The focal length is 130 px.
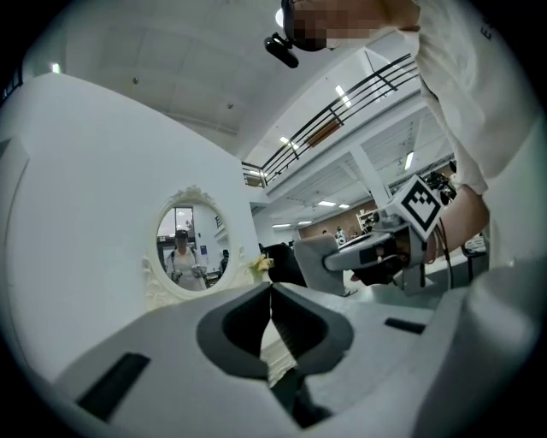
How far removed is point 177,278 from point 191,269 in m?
0.096

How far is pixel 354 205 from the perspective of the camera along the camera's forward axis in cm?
527.7

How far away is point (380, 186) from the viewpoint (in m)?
1.739

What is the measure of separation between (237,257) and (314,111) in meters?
4.761

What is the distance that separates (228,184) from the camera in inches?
41.52

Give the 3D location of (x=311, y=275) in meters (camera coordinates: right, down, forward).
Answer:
(0.061, 0.088, 0.188)

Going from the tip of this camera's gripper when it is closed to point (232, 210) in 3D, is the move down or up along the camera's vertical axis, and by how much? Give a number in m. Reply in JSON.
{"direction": "up", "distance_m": 0.125}

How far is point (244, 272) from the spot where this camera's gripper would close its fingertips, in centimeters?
81.8

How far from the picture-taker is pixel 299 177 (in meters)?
2.953

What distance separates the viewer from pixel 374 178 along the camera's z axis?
5.906 feet

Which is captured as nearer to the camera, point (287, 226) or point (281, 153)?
point (281, 153)

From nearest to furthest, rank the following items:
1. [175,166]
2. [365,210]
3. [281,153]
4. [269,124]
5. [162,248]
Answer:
[162,248], [175,166], [269,124], [281,153], [365,210]

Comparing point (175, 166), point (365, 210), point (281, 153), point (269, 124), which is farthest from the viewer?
point (365, 210)

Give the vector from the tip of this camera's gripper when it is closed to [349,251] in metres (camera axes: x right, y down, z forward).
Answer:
(0.097, -0.010, 0.046)

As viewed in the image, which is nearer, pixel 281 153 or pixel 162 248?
pixel 162 248

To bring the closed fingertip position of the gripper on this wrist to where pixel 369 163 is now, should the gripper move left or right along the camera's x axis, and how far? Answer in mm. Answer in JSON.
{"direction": "right", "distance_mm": 1693}

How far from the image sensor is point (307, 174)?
110.18 inches

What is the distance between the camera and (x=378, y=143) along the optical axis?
1931 millimetres

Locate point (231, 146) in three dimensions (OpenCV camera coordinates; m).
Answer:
(-1.761, -3.085, 4.901)

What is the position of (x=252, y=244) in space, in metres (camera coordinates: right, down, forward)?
(-0.157, 0.197, 0.987)

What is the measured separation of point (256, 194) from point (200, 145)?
97.52 inches

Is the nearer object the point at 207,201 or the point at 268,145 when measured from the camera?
the point at 207,201

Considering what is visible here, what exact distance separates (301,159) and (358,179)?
233.1cm

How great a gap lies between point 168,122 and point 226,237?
3.939 feet

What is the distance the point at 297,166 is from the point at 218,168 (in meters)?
2.295

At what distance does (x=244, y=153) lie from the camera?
476.0cm

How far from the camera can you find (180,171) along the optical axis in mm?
789
